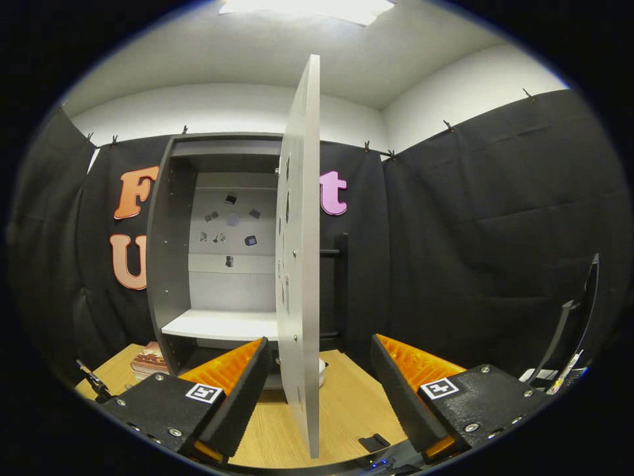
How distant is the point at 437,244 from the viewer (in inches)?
37.86

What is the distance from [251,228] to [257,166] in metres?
0.28

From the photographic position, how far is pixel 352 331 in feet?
3.72

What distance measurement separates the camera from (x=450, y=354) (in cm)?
70.6

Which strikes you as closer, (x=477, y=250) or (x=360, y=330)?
(x=477, y=250)

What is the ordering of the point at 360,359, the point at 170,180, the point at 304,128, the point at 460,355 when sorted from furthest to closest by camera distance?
the point at 360,359 → the point at 460,355 → the point at 170,180 → the point at 304,128

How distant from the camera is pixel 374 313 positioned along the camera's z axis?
118.6 cm

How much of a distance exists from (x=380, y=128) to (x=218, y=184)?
2.20m

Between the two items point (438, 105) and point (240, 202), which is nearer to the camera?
point (240, 202)

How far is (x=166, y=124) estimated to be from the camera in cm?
127.5

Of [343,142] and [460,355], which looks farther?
[343,142]

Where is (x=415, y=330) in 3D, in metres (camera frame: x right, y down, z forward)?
(0.546, 0.577, 0.974)

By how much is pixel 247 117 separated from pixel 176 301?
1831 mm

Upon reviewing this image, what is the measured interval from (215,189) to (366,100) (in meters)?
2.34

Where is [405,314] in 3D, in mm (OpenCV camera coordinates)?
(519, 502, 1075)

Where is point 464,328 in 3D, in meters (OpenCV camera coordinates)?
(0.665, 0.455, 0.692)

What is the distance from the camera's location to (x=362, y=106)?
2.13 m

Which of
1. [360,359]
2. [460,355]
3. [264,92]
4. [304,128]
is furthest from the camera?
[264,92]

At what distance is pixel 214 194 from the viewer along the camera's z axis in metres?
0.81

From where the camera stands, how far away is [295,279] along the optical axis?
199mm

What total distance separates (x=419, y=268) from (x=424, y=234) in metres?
0.22

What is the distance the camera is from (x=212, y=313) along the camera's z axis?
2.190 ft

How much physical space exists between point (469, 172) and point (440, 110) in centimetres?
114.7
